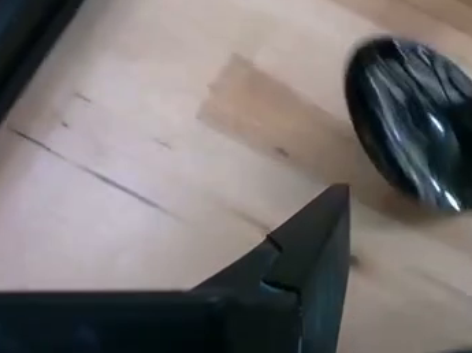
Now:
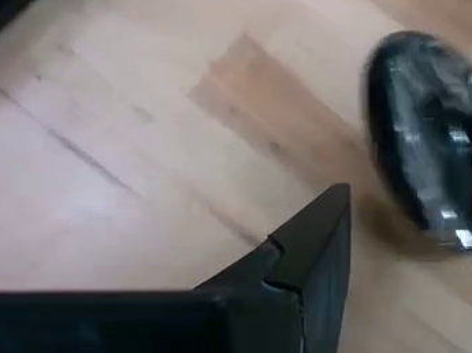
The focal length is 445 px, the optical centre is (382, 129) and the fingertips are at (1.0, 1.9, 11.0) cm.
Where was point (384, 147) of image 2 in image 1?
[376, 143]
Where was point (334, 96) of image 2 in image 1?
[325, 98]
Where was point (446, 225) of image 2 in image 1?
[439, 196]
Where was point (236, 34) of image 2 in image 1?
[225, 56]
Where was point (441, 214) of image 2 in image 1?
[433, 188]
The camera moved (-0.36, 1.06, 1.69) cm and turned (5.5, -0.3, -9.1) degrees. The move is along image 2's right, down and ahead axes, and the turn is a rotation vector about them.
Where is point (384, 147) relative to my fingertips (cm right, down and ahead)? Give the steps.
Match in image 1: (376, 143)
Lens distortion: small
Without the rotation = (376, 143) rotated by (-5.5, 0.3, 9.1) degrees = (373, 185)
Disparity in y = 185 - 147 = 38 px
Pixels from centre = 185 - 129 = 56 px
Depth = (focal length · move down - pixels from centre · move ahead) / disparity = (445 · 1.06 - 56 · 1.69) / 38 = (471.7 - 94.64) / 38 = 377.06 / 38 = 9.9 cm
Right of the camera = (x - centre x) · depth / focal length = (384 - 382) · 9.9 / 445 = 0.0 cm
Down from the camera = (y - centre y) · depth / focal length = (147 - 129) · 9.9 / 445 = 0.4 cm
From the fingertips = (right, down, depth) - fingertips = (0.0, 0.4, 9.9) - (1.0, 1.9, 11.0) = (-1.0, -1.5, -1.1) cm
If I closed now, would that point be between the fingertips? maybe
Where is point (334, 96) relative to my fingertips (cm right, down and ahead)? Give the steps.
Match in image 1: (325, 98)
Lens distortion: small
Without the rotation = (325, 98) rotated by (-5.5, 0.3, 9.1) degrees = (330, 132)
Disparity in y = 132 - 96 = 36 px
Pixels from centre = 132 - 129 = 3 px
Depth = (focal length · move down - pixels from centre · move ahead) / disparity = (445 · 1.06 - 3 · 1.69) / 36 = (471.7 - 5.07) / 36 = 466.63 / 36 = 13.0 cm
Right of the camera = (x - centre x) · depth / focal length = (334 - 382) · 13.0 / 445 = -1.4 cm
Down from the camera = (y - centre y) · depth / focal length = (96 - 129) · 13.0 / 445 = -1.0 cm
From the fingertips = (right, down, depth) - fingertips = (-1.4, -1.0, 13.0) - (1.0, 1.9, 11.0) = (-2.4, -2.9, 2.0) cm
If I closed now, would that point be between the fingertips? no
